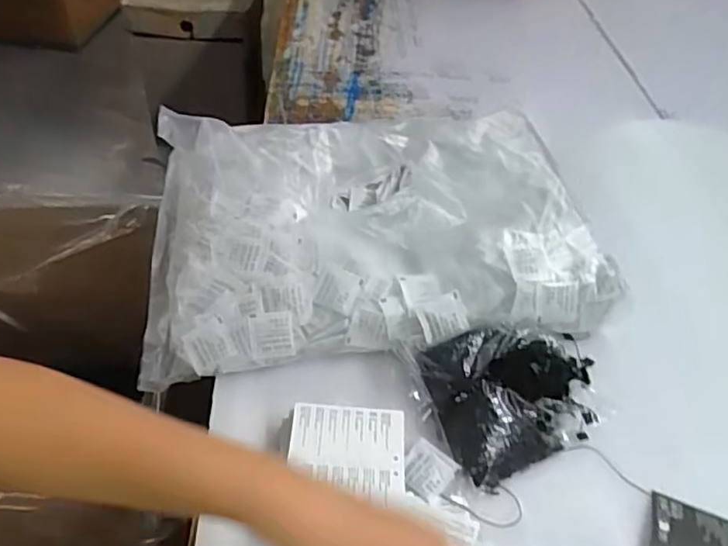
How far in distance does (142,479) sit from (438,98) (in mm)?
834

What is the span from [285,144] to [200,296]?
22.1 cm

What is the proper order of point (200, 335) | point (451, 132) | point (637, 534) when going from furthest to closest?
point (451, 132) > point (200, 335) > point (637, 534)

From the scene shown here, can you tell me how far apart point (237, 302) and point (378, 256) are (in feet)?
0.459

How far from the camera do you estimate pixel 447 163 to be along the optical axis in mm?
715

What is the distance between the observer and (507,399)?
1.652ft

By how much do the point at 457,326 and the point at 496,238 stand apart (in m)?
0.106

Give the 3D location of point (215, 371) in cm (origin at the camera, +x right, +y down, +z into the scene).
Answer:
(-13.3, 8.8, 53.3)

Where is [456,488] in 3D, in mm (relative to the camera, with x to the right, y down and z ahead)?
(74, 173, 479)

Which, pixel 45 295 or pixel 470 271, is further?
pixel 45 295

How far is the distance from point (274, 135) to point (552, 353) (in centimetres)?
39.3

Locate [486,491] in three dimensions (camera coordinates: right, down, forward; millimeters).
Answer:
(98, 175, 481)

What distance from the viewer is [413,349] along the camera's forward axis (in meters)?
0.546

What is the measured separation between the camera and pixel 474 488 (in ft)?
1.576

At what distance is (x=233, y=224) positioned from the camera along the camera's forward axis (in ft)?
1.918

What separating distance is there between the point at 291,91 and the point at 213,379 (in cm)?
56.3

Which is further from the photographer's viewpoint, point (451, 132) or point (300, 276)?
point (451, 132)

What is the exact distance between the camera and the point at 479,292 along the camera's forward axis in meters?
0.572

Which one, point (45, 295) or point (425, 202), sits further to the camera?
point (45, 295)

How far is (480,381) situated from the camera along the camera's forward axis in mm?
505

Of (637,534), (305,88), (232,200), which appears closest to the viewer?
(637,534)

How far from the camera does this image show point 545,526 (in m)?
0.466

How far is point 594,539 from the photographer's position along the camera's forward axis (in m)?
0.459
